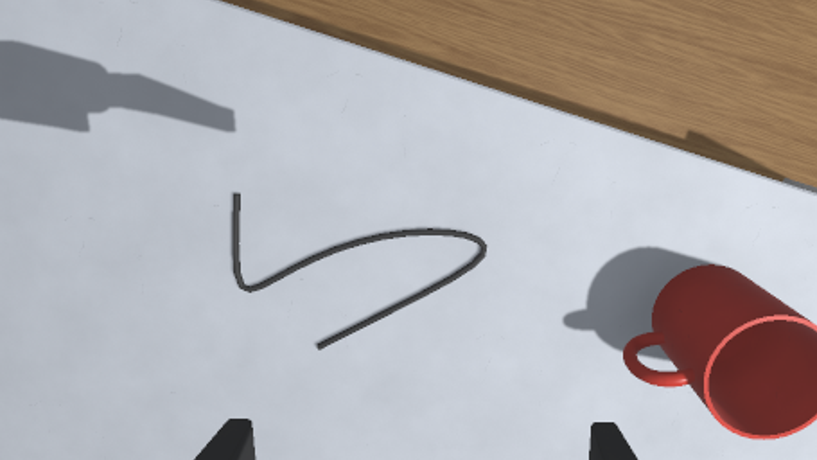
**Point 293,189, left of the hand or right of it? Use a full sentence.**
For alignment with point 293,189, the direction of travel is left.

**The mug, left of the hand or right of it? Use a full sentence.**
For alignment with the mug, the direction of travel is right.

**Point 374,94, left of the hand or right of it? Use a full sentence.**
For alignment with point 374,94, the direction of travel is left.

